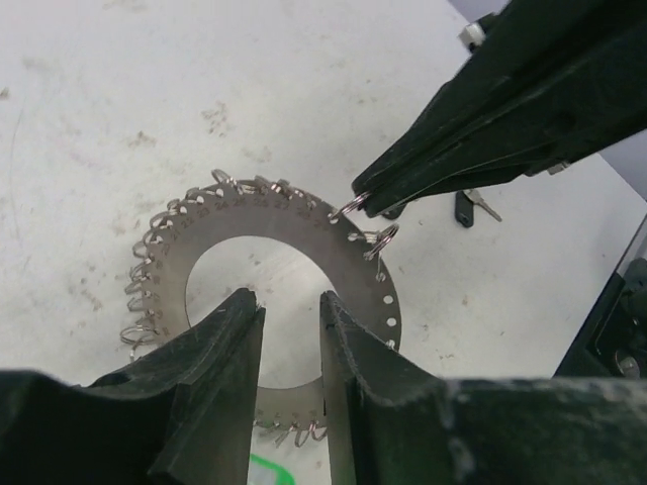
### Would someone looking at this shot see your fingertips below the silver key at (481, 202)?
yes

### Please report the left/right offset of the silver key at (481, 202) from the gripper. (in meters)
0.190 to the right

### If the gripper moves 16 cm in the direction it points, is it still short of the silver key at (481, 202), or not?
yes

